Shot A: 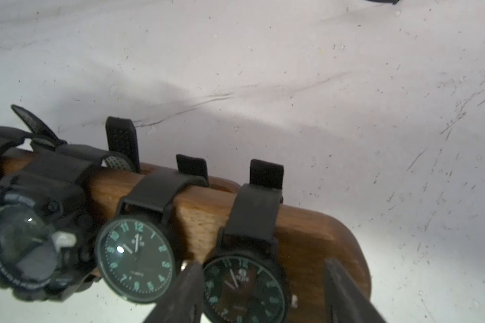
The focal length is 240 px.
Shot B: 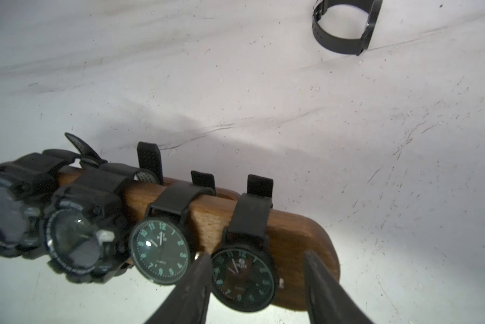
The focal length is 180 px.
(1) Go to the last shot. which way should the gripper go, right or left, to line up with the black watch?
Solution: Left
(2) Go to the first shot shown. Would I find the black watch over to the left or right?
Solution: Left
